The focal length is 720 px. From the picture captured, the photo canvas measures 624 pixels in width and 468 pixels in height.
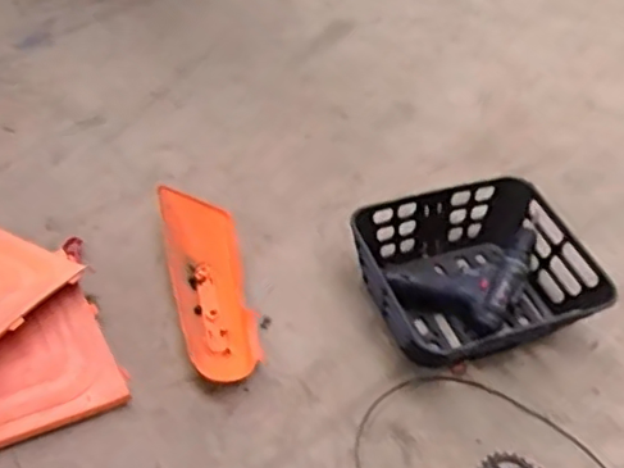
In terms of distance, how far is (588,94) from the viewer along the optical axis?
1.514 m

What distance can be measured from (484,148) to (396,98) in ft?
0.610

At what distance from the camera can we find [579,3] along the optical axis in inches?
67.57

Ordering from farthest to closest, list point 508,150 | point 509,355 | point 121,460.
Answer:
point 508,150 > point 509,355 > point 121,460

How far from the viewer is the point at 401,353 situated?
1.070m

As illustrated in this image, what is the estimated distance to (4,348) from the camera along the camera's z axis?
0.917m

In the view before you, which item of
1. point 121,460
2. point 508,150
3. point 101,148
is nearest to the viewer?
point 121,460

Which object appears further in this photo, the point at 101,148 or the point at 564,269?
the point at 101,148

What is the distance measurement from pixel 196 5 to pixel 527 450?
3.686ft

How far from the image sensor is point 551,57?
1577 millimetres

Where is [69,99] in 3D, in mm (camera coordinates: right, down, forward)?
(-453, -252, 1318)

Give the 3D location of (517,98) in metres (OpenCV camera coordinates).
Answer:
(0.398, -0.266, 1.469)

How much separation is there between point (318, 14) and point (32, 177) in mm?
769

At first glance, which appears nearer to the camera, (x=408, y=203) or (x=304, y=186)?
(x=408, y=203)

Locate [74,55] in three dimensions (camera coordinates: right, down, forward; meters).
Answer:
(-0.474, -0.357, 1.411)

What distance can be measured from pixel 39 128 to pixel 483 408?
88.4 cm

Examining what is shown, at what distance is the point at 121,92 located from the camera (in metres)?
1.341

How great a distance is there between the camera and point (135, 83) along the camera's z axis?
138.7 centimetres

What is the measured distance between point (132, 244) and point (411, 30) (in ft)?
2.755

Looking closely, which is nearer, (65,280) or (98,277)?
(65,280)

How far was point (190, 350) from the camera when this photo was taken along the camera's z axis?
3.325ft

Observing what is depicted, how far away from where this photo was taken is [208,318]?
3.422 feet

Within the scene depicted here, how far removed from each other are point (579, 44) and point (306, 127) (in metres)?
0.654
